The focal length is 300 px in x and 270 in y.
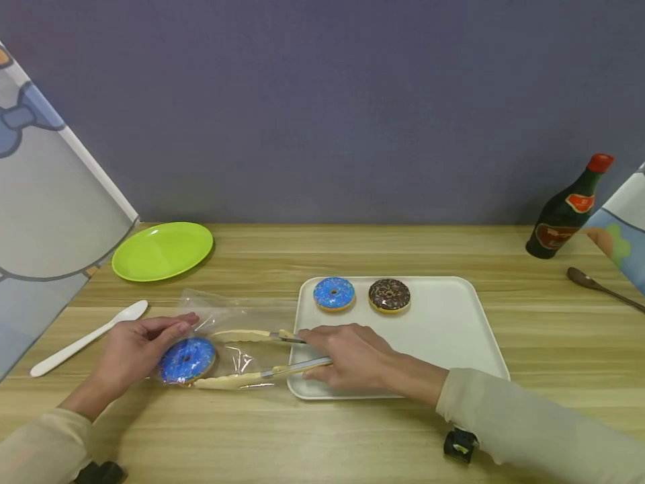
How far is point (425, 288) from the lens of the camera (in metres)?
0.514

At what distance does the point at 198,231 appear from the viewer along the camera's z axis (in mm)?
629

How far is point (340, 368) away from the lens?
0.355m

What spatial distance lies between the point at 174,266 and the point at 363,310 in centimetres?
35.2

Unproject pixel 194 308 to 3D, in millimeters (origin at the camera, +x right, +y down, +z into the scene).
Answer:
(-196, 114, 495)

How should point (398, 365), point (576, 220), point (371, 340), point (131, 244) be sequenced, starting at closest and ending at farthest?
point (398, 365), point (371, 340), point (576, 220), point (131, 244)

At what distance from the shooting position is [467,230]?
0.646 meters

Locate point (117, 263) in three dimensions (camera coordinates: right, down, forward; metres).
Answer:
(-0.366, 0.044, 0.594)

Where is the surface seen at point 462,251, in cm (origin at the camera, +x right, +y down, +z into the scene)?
(29.1, 2.1, 60.0)

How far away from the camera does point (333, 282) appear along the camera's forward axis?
512mm

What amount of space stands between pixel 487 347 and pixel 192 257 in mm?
528

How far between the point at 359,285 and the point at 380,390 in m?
0.229

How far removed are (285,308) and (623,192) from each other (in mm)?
683

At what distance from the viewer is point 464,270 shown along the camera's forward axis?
0.557m

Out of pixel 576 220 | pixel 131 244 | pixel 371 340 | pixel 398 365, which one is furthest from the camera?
pixel 131 244

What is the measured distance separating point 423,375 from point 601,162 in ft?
1.499

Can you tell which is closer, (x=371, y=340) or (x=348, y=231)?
(x=371, y=340)

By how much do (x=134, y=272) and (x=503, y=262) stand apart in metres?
0.688

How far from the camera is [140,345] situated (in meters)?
0.396

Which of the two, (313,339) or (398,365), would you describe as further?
(313,339)

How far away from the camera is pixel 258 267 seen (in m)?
0.591

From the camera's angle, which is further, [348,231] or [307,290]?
[348,231]

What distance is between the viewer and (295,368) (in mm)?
404
